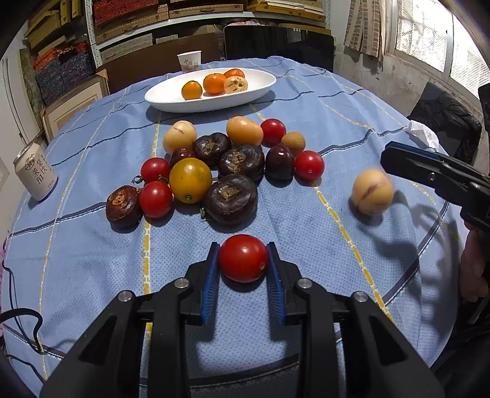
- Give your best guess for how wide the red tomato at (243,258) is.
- 3 cm
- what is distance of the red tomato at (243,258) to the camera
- 10 cm
